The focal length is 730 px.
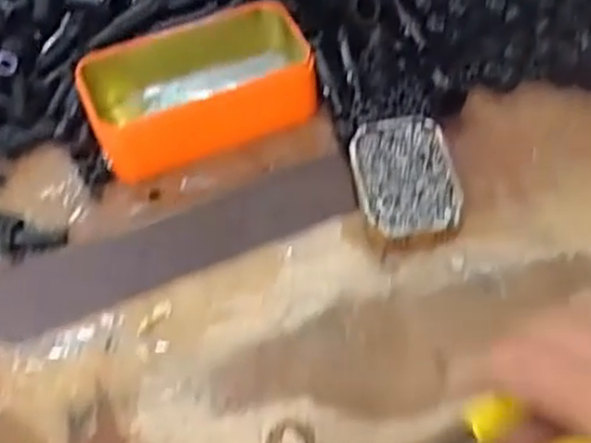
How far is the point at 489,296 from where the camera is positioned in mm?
415

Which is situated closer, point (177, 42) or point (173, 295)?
point (173, 295)

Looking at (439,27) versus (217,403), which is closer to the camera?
(217,403)

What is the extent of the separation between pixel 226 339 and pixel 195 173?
0.124m

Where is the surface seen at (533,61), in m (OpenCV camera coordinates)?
(0.166, -0.111, 0.498)

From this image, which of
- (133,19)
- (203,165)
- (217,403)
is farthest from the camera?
(133,19)

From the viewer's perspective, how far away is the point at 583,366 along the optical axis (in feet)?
0.856

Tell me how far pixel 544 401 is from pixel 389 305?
16.2 cm

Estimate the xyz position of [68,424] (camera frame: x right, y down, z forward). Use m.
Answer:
(-0.118, 0.107, 0.400)

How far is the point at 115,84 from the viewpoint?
504 millimetres

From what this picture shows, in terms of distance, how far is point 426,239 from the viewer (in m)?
0.430

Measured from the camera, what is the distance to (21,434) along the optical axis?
1.309 feet

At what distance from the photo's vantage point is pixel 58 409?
1.331 feet

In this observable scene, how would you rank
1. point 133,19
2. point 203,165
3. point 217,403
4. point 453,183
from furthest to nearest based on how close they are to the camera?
1. point 133,19
2. point 203,165
3. point 453,183
4. point 217,403

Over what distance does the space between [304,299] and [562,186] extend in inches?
7.11

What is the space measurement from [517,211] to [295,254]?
5.56 inches

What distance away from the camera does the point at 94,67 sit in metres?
0.491

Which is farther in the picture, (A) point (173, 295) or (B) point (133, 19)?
(B) point (133, 19)

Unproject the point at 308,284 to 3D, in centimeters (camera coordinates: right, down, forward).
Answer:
(0.9, 3.8, 43.5)

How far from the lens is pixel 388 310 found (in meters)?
0.419

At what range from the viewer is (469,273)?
0.426 meters

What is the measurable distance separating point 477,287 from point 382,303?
0.185ft

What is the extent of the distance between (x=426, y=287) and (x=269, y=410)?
0.375 feet
